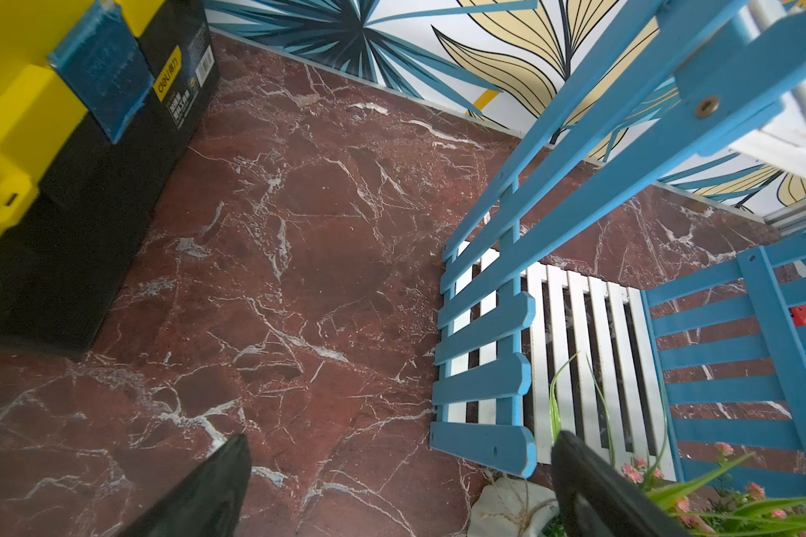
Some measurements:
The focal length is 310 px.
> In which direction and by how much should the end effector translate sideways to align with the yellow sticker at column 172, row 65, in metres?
0.212 left
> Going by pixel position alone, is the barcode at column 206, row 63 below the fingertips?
No.
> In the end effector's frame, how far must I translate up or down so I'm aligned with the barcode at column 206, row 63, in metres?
0.128 up
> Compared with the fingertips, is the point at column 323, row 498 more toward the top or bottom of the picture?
Bottom.
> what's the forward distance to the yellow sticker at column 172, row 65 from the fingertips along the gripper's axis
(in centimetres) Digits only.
27.2
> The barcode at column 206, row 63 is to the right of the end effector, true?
No.
